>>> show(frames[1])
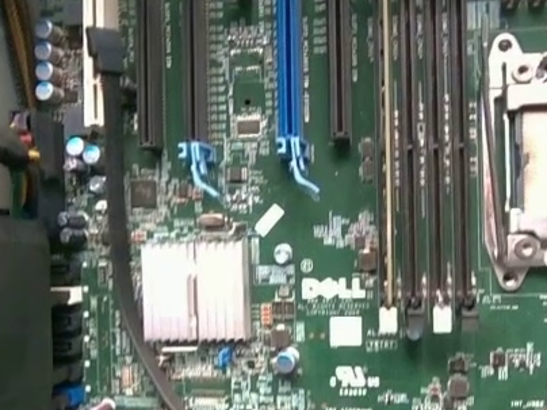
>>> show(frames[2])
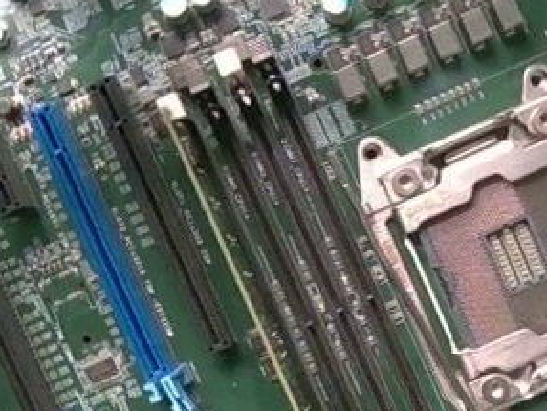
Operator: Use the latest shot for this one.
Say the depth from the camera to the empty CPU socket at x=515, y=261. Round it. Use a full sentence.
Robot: The camera depth at the empty CPU socket at x=515, y=261 is 23 cm.
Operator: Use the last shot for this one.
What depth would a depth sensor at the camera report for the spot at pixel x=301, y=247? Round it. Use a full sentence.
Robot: The camera sees the spot at pixel x=301, y=247 at a depth of 23 cm.
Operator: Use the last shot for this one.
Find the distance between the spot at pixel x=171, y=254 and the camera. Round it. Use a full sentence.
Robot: Along the camera's viewing axis, the spot at pixel x=171, y=254 is 23 cm out.
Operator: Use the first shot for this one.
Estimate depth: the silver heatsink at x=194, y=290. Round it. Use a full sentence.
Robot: The camera is separated from the silver heatsink at x=194, y=290 by 22 cm.
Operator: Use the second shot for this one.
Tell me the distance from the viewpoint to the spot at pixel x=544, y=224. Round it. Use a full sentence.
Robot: The camera's distance to the spot at pixel x=544, y=224 comes out to 23 cm.
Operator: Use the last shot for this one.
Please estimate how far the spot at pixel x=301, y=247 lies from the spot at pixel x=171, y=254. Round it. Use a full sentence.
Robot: The distance separating the spot at pixel x=301, y=247 and the spot at pixel x=171, y=254 is roughly 4 cm.
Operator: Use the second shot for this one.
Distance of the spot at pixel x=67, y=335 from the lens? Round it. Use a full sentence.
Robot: The distance from the camera to the spot at pixel x=67, y=335 is 24 cm.
